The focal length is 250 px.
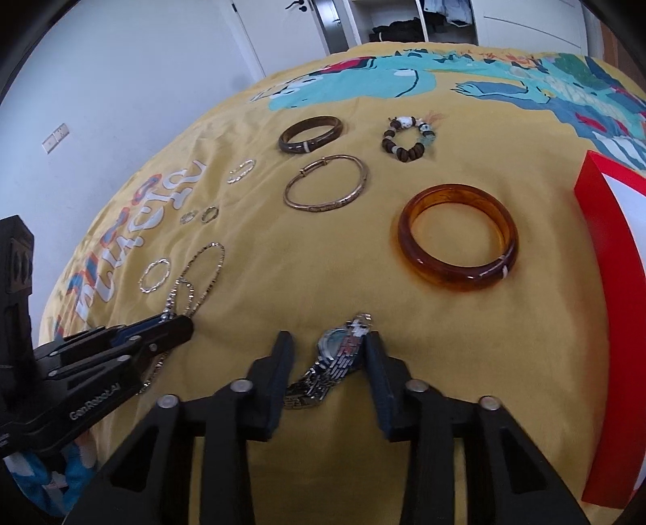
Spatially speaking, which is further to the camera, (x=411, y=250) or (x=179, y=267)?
(x=179, y=267)

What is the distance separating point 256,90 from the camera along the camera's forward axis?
0.610 m

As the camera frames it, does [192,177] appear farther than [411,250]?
Yes

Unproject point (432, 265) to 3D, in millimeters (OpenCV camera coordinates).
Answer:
(51, -5, 117)

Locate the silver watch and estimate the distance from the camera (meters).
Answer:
(335, 360), 0.103 meters

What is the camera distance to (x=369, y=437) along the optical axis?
8.5 cm

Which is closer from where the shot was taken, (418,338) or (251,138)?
(418,338)

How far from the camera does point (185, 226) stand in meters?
0.217

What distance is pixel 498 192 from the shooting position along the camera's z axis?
13.2 centimetres

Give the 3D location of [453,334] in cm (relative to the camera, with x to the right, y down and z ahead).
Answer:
(5.4, 2.6, 9.8)

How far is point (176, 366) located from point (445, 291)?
15.7 cm

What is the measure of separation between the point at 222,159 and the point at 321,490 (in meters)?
0.356

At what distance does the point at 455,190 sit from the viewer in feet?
0.461

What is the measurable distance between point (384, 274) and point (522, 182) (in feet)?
0.421

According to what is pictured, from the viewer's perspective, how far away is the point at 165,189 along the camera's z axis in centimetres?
29.4

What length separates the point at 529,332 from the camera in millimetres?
84

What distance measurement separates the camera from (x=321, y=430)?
9.0 cm

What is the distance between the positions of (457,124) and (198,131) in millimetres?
555
